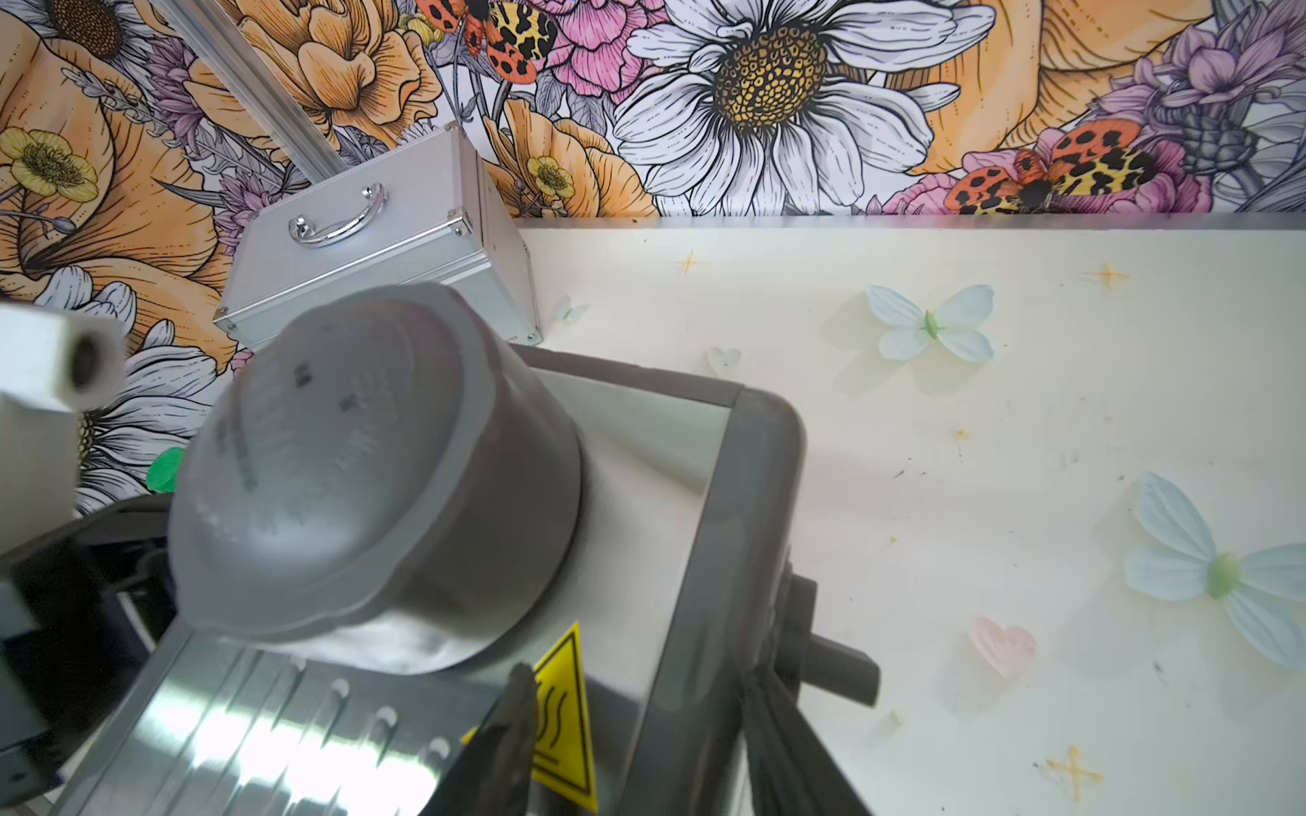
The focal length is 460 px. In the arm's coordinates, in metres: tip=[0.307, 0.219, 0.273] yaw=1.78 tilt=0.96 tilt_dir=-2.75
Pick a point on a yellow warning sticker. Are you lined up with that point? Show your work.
Yellow warning sticker: pixel (566, 705)
Spot straight below the gripper: (644, 687)
Gap right in the picture ≈ -0.016 m
Gap up in the picture ≈ -0.003 m
Picture right, in the arm's axes = (cos(yaw), sin(yaw)) = (cos(1.78), sin(1.78)) = (-0.208, 0.978)
Picture up, in the arm's axes = (-sin(yaw), cos(yaw)) = (-0.978, -0.208)
Move = gap right × picture right + gap up × picture up = -0.016 × (-0.208, 0.978) + (-0.003) × (-0.978, -0.208) = (0.006, -0.015) m
Target = tip + move = (0.307, 0.219) + (0.006, -0.015) = (0.313, 0.204) m
Length of the move = √(0.006² + (-0.015)²) = 0.016 m
Lined up (within 0.02 m)? 0.016 < 0.02, so yes
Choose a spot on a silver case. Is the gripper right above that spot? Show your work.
Silver case: pixel (375, 239)
Spot straight below the gripper: (644, 687)
Gap right in the picture ≈ -0.276 m
Gap up in the picture ≈ 0.320 m
Picture right, in the arm's axes = (cos(yaw), sin(yaw)) = (cos(1.78), sin(1.78)) = (-0.208, 0.978)
Picture up, in the arm's axes = (-sin(yaw), cos(yaw)) = (-0.978, -0.208)
Move = gap right × picture right + gap up × picture up = -0.276 × (-0.208, 0.978) + 0.320 × (-0.978, -0.208) = (-0.256, -0.336) m
Target = tip + move = (0.307, 0.219) + (-0.256, -0.336) = (0.051, -0.117) m
Length of the move = √((-0.256)² + (-0.336)²) = 0.422 m
Lined up (within 0.02 m)? 0.422 ≥ 0.02, so no
